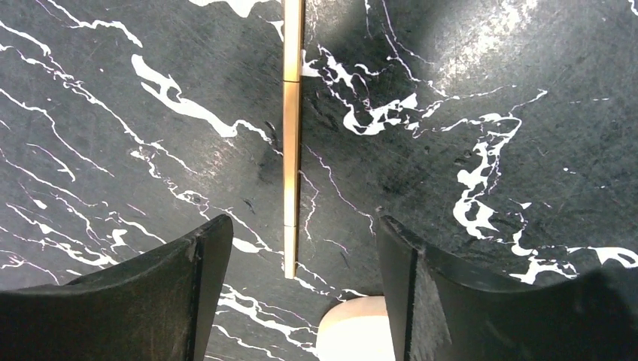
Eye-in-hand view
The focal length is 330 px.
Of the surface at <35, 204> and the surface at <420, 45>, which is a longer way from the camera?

The surface at <35, 204>.

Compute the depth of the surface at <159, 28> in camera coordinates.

5.1 inches.

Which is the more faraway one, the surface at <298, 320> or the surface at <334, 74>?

The surface at <298, 320>.

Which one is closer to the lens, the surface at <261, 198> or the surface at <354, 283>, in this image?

The surface at <261, 198>.

